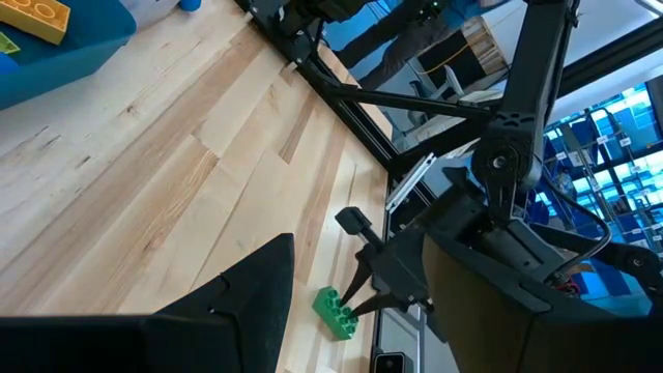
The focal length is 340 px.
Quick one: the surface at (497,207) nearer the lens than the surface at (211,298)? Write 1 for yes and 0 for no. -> 0
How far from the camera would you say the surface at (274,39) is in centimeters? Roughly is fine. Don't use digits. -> fifty-eight centimetres
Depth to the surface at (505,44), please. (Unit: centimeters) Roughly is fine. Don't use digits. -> four hundred twenty-four centimetres
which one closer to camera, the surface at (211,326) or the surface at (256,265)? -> the surface at (211,326)
